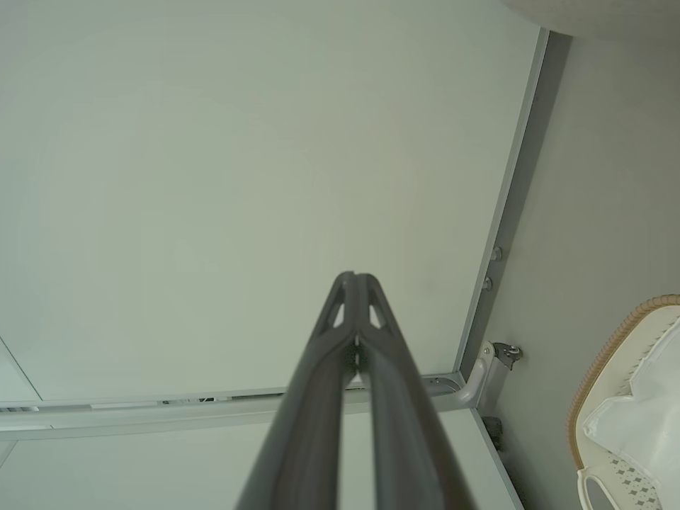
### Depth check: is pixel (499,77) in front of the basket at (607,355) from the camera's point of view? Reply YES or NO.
NO.

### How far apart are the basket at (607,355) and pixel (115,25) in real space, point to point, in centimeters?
roughly 81.3 cm

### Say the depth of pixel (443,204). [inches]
Estimated at 28.8 in.

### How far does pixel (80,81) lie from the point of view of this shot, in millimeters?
Estimated at 551 mm.

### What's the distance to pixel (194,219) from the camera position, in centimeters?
Somewhere near 69.5 cm.

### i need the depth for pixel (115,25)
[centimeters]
The depth is 52.1 cm.

